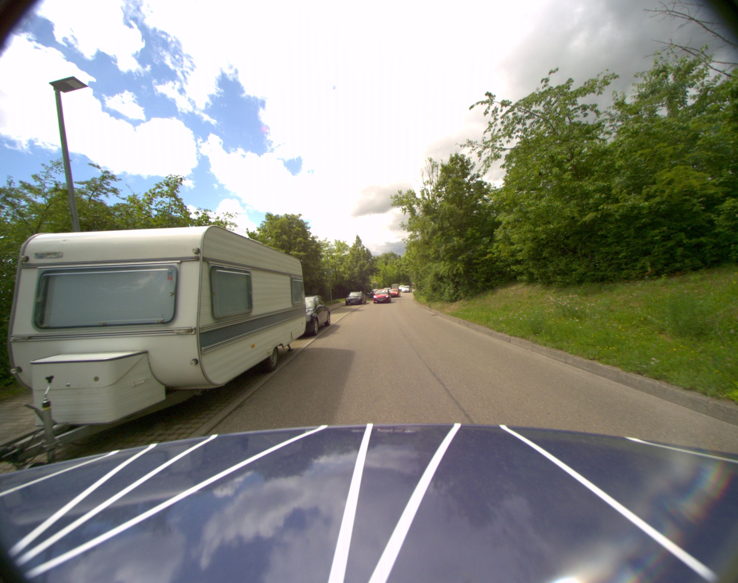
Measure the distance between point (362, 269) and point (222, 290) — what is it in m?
33.2

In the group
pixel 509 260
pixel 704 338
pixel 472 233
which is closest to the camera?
pixel 704 338

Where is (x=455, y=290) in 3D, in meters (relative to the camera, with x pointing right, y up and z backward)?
(5.32, 0.25, -16.23)

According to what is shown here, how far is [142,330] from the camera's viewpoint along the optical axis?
2.86 meters

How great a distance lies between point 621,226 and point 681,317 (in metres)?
4.19

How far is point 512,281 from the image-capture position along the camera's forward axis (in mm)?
13431

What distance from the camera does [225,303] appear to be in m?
3.58

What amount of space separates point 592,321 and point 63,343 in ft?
27.4

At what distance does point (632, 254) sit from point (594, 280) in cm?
133

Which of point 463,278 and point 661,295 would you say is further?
point 463,278

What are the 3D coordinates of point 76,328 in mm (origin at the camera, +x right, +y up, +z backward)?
(-3295, -377, -2905)

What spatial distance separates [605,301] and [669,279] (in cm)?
150

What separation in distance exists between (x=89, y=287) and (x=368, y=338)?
7.21 m

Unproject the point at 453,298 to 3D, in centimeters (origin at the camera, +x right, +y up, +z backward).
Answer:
(523, -25, -1640)

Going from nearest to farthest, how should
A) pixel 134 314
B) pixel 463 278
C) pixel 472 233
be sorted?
pixel 134 314
pixel 472 233
pixel 463 278

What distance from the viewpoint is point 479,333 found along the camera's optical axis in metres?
8.77

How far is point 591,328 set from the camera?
5419 mm

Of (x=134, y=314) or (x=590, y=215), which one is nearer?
(x=134, y=314)

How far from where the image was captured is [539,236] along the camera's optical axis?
8.57 metres

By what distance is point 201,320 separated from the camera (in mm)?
2993

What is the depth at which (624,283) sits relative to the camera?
7.50 metres

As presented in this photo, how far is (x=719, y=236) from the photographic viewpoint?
18.7 feet

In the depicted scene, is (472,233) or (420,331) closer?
(420,331)
